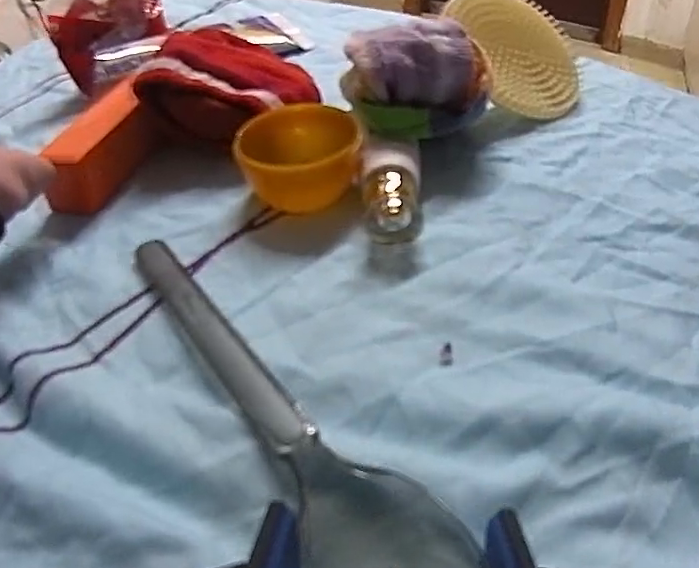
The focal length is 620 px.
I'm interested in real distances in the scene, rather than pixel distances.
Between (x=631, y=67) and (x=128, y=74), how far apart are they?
2.342 metres

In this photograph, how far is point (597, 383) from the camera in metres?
0.147

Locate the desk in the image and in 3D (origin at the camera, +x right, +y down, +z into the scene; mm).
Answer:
(680, 352), at (92, 17, 154)

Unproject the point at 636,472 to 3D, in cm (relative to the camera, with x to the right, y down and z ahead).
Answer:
(6.6, 4.2, 12.7)

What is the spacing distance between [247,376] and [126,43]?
0.679 ft

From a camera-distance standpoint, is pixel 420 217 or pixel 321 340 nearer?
pixel 321 340

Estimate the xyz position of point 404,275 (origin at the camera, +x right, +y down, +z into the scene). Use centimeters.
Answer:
(1.6, -0.3, 18.0)

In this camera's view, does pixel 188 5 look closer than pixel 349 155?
No

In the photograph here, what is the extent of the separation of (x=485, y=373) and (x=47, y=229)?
0.531 ft

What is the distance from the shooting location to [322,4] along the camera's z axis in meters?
0.370

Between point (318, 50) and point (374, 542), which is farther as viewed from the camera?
point (318, 50)

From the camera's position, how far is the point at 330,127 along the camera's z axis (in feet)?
0.685

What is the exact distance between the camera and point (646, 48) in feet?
7.228

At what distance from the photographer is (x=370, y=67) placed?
0.201m

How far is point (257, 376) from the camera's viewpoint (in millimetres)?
144

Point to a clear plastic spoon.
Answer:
(380, 552)

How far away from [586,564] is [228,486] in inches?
3.09

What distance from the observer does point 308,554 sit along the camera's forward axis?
4.49 inches

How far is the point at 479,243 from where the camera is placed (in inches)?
7.48
